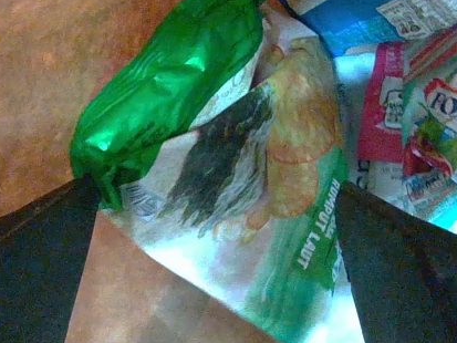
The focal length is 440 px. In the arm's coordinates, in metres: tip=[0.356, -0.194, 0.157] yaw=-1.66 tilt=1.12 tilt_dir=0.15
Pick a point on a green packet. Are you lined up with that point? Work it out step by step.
Green packet: at (208, 145)
Going straight down, the gripper lands at: (217, 190)
Offset right in the picture ≈ -0.001 m
Offset up in the picture ≈ 0.015 m
Picture right, in the arm's axes = (cos(yaw), sin(yaw)) = (cos(-1.66), sin(-1.66)) = (-0.089, -0.996)
Picture up, in the arm's axes = (-sin(yaw), cos(yaw)) = (0.996, -0.089)
Move = offset right · picture right + offset up · picture up = -0.001 · (-0.089, -0.996) + 0.015 · (0.996, -0.089) = (0.015, 0.000) m
New position = tip + move = (0.356, -0.194) + (0.015, 0.000) = (0.371, -0.194) m
Length of the move = √(0.015² + 0.000²) = 0.015 m
Lined up (within 0.02 m)? 0.015 < 0.02, so yes
